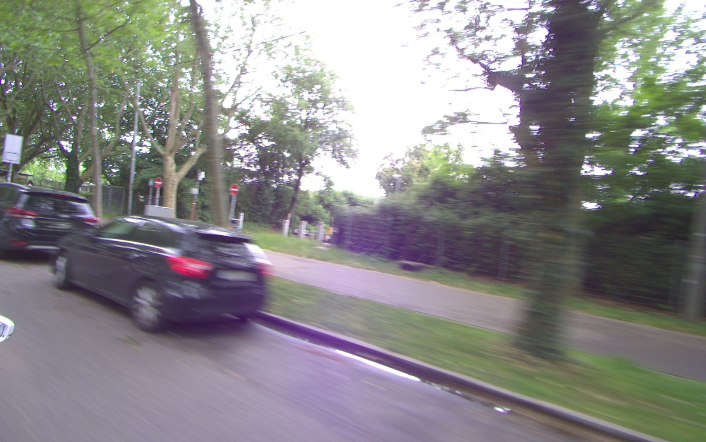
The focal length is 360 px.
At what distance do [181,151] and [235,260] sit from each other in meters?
26.2

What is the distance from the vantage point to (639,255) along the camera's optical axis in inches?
459

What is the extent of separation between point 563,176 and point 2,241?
34.0 ft

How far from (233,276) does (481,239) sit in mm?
11700

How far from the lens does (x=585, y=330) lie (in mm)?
7794

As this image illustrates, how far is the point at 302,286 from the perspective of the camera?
8868mm

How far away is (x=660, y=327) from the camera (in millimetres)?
8917

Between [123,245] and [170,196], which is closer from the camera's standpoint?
[123,245]

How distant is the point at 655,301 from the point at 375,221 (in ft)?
34.6

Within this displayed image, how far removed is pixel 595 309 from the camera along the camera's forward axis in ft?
33.2

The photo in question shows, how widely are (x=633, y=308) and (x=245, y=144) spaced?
29.8m

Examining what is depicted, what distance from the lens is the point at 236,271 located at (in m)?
4.98

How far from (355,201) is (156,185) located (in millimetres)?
22153

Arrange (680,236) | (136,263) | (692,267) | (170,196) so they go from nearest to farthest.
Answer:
(136,263) → (692,267) → (680,236) → (170,196)

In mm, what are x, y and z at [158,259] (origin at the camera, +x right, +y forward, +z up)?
(-2552, 4726, -359)

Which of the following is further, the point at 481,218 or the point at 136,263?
the point at 481,218

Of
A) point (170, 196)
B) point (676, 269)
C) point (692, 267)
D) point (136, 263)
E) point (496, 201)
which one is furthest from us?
point (170, 196)

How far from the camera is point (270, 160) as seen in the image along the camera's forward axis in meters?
31.2

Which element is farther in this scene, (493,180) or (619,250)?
(493,180)

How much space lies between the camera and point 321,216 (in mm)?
36577

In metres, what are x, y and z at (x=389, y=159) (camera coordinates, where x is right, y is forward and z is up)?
(4.94, 51.32, 9.66)

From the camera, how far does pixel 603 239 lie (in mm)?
12165

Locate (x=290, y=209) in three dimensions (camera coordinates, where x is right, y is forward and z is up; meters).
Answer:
(-5.50, 31.20, 1.79)
